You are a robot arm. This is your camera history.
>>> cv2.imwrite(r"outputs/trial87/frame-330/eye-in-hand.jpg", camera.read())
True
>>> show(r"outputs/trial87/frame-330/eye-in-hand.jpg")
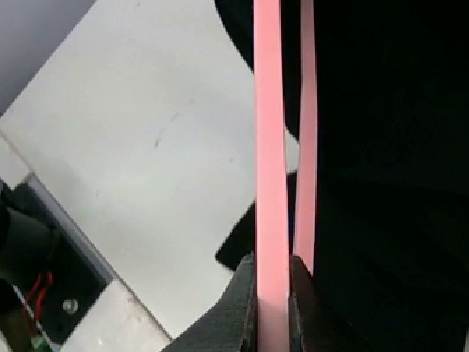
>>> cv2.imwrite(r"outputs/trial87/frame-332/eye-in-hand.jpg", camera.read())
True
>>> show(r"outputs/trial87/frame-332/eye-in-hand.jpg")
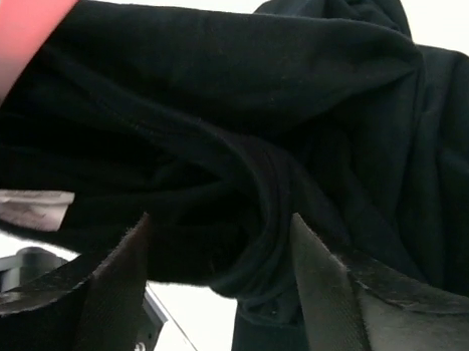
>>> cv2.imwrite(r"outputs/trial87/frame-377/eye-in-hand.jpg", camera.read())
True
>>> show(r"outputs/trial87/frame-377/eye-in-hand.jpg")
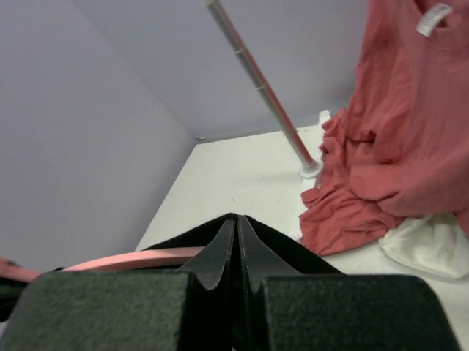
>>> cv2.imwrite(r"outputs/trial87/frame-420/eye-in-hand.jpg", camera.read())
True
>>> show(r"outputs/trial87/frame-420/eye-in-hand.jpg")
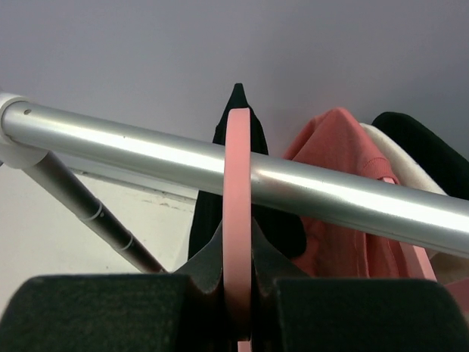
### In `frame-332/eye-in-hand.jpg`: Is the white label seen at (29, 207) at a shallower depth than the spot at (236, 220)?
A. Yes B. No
A

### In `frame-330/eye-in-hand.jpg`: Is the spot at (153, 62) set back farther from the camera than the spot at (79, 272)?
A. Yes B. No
A

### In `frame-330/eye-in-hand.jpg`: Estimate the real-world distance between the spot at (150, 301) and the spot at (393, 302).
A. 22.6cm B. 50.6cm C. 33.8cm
A

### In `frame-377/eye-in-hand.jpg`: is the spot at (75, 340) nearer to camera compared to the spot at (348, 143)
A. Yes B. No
A

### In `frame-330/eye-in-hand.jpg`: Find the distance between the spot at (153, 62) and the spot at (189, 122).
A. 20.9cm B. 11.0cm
B

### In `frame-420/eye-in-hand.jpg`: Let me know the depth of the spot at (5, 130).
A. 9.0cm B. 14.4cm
B

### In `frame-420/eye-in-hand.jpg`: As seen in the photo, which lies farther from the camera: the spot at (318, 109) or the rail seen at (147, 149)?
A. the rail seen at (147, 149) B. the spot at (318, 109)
B

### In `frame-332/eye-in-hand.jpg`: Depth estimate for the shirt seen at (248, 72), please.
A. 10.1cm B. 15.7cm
B

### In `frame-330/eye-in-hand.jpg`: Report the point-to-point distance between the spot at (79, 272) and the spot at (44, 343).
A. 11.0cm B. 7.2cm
B

